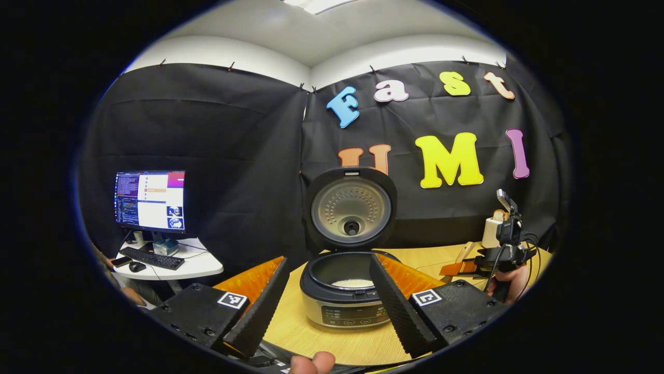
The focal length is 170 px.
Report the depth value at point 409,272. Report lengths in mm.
Approximately 100 mm
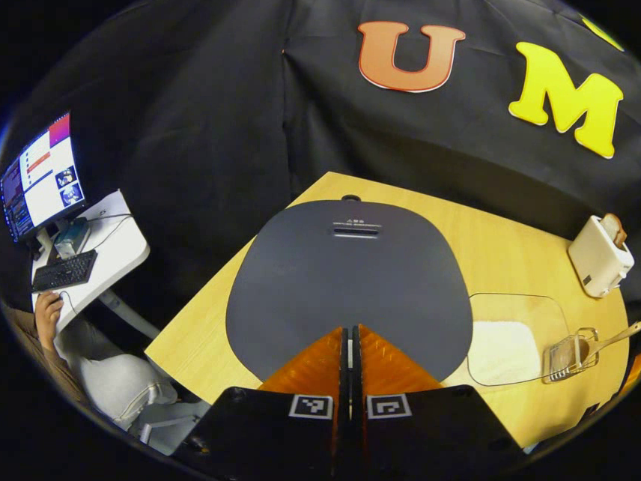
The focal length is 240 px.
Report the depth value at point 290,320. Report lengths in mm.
Approximately 166 mm
